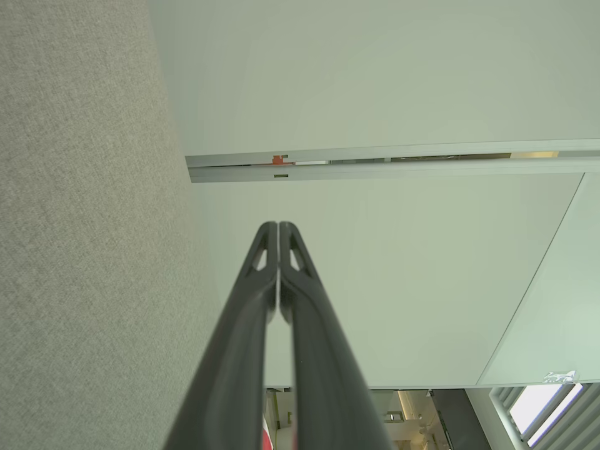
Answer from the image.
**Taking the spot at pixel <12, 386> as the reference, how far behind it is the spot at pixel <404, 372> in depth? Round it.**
108 cm

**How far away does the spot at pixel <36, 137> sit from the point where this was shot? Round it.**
15 cm

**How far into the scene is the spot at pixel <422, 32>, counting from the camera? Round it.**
60 cm

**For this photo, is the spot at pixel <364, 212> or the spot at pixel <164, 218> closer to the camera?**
The spot at pixel <164, 218>

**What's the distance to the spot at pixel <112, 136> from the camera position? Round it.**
23 cm

